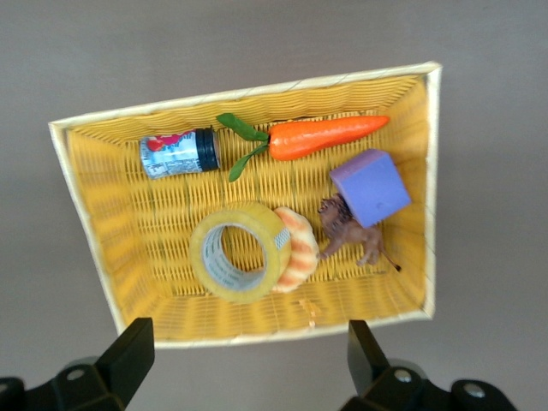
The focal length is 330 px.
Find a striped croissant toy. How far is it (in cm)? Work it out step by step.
Position in the image: (299, 247)
Endpoints: (296, 213), (296, 289)
Apparent size = 289 - 213 = 76 px
True size: about 9.7 cm
Depth = focal length * true size / apparent size = 330 * 9.7 / 76 = 42.1 cm
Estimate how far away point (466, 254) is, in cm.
44.1
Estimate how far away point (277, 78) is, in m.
0.378
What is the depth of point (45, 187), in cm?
41.1
